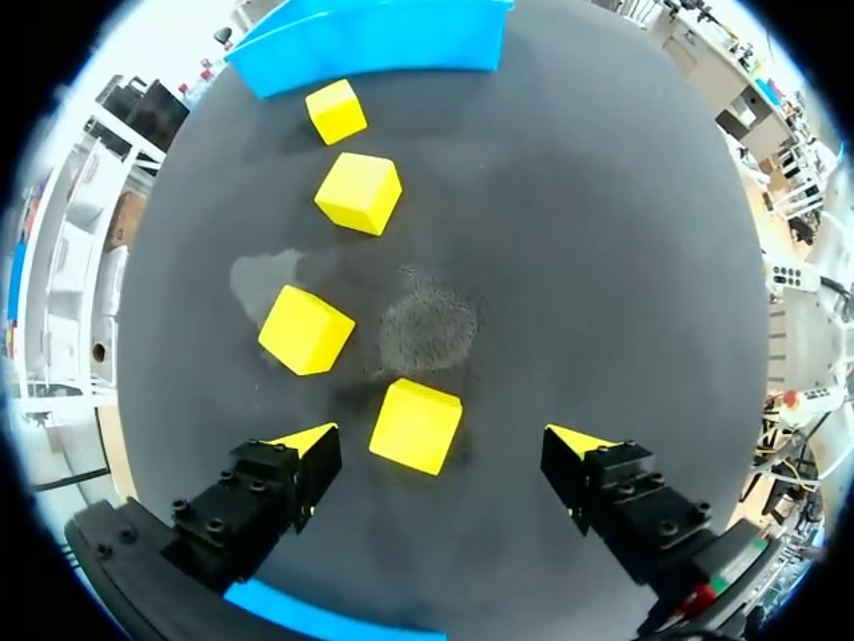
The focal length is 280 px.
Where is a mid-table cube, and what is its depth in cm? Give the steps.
Position in the image: (415, 428)
Opposite edges: (379, 413), (452, 439)
Apparent size = sqrt((452 - 379)^2 + (439 - 413)^2) = 77 px
Physical size ≈ 3.1 cm
Depth = focal length * physical size / apparent size = 280 * 3.1 / 77 = 11.3 cm
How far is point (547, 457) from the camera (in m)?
0.107
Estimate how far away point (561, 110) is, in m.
0.148
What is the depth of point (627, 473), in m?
0.063
